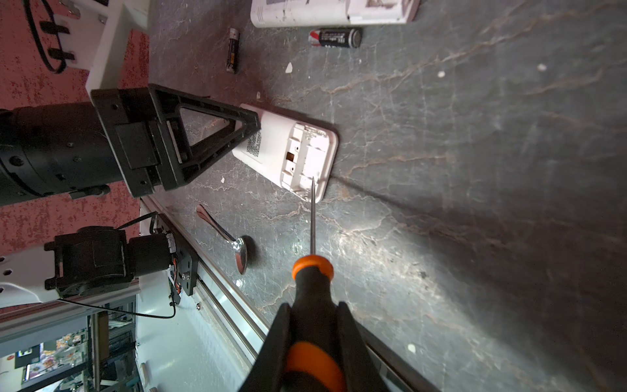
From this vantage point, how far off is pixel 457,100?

roughly 0.113 metres

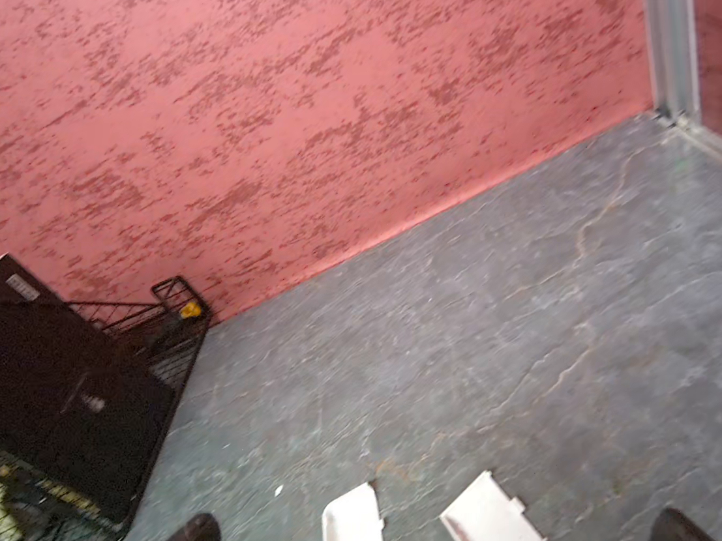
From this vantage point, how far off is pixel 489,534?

roughly 0.247 metres

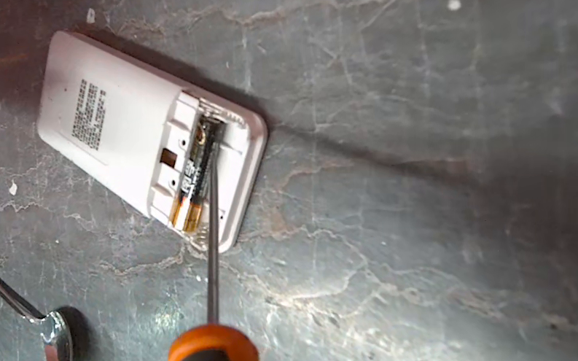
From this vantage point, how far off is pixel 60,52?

roughly 0.221 metres

